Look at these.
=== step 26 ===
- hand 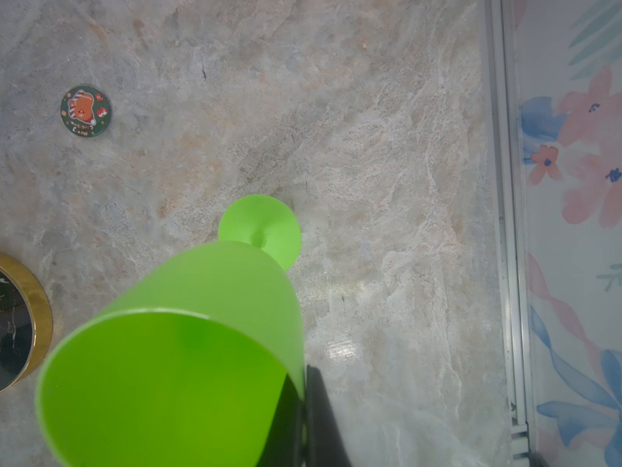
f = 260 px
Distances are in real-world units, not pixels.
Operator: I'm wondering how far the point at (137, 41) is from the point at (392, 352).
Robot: Measured in 3D, the distance from the point at (392, 352) to the point at (137, 41) is 43.8 centimetres.
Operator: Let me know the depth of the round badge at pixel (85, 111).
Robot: The camera is separated from the round badge at pixel (85, 111) by 26.6 centimetres.
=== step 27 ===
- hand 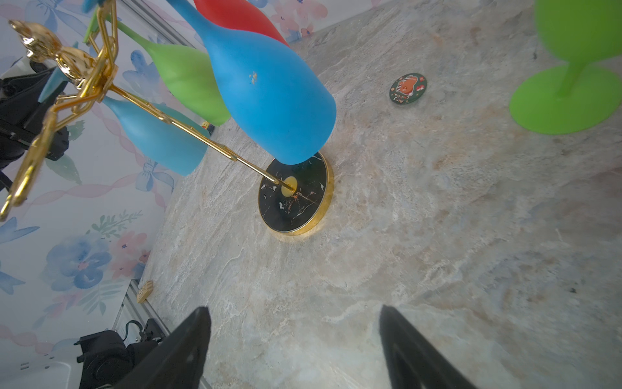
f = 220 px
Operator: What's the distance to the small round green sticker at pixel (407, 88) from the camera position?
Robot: From the viewpoint of this photo, the small round green sticker at pixel (407, 88) is 31.9 centimetres away.
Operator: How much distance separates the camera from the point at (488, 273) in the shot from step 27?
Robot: Seen from the camera, the point at (488, 273) in the shot from step 27 lies at a depth of 21.9 centimetres.
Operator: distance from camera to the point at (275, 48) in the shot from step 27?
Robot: The depth at the point at (275, 48) in the shot from step 27 is 16.4 centimetres.
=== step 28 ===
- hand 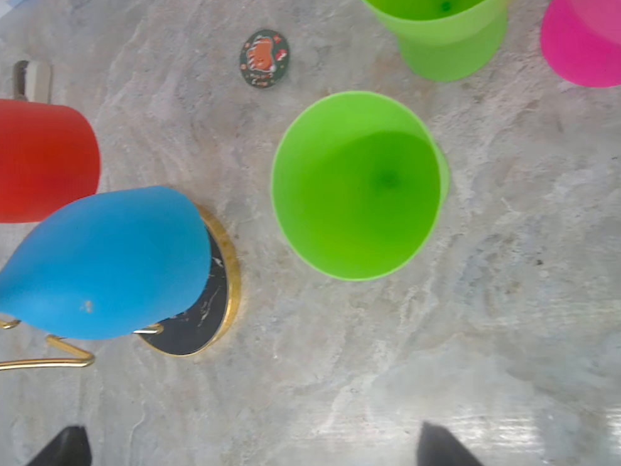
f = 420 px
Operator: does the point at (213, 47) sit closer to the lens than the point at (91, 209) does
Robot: No.
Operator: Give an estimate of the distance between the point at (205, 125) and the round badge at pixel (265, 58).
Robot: The real-world distance between the point at (205, 125) and the round badge at pixel (265, 58) is approximately 9.0 centimetres.
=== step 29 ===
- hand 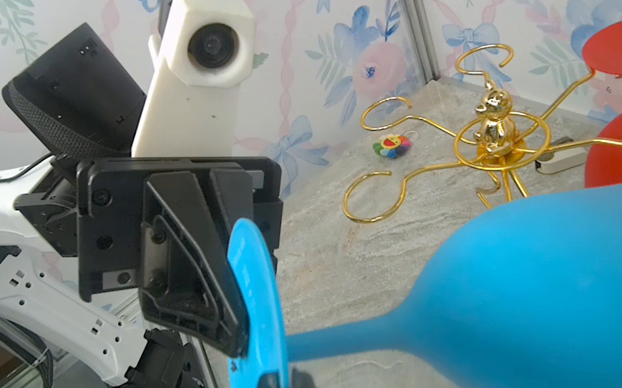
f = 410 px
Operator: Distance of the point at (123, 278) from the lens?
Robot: The point at (123, 278) lies at roughly 19.3 centimetres from the camera.
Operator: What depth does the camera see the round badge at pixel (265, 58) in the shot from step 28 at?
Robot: Measured from the camera, the round badge at pixel (265, 58) in the shot from step 28 is 37.6 centimetres away.
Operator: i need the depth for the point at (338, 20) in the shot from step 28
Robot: The point at (338, 20) in the shot from step 28 is at a depth of 35.8 centimetres.
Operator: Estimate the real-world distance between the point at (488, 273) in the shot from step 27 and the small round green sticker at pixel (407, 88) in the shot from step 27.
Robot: The small round green sticker at pixel (407, 88) in the shot from step 27 lies at a distance from the point at (488, 273) in the shot from step 27 of about 24.4 centimetres.
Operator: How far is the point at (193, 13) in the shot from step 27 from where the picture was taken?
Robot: The point at (193, 13) in the shot from step 27 has a depth from the camera of 14.3 centimetres.
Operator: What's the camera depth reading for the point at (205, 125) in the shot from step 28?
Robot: The z-distance from the camera to the point at (205, 125) in the shot from step 28 is 41.3 centimetres.
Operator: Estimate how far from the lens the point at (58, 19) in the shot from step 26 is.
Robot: From where the picture was taken, the point at (58, 19) in the shot from step 26 is about 26.3 centimetres away.
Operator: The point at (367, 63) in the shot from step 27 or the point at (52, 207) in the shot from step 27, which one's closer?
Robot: Between the point at (52, 207) in the shot from step 27 and the point at (367, 63) in the shot from step 27, the one closer to the camera is the point at (367, 63) in the shot from step 27.
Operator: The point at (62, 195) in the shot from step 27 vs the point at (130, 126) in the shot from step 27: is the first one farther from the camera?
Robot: Yes.
